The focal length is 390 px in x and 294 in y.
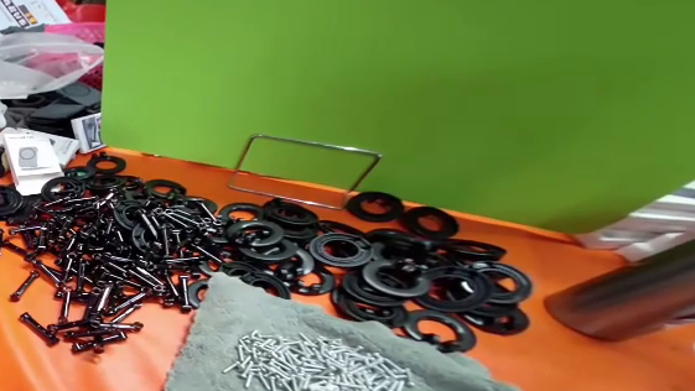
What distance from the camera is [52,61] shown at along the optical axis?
23.51 inches

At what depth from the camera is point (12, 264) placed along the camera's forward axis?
31.8 centimetres

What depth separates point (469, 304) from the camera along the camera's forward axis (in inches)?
19.65

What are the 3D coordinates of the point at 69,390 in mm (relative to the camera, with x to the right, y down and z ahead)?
(-174, 194, 234)

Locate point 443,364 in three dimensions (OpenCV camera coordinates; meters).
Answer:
(0.085, 0.183, 0.409)

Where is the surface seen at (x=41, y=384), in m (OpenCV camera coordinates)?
(-0.197, 0.188, 0.227)

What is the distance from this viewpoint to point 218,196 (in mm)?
545

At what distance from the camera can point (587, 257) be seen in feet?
2.213

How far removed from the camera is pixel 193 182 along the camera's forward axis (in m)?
0.561

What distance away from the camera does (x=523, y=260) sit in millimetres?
622

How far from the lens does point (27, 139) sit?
461mm

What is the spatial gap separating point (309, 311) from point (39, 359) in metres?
0.261

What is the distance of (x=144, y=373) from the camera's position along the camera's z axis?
0.283 metres
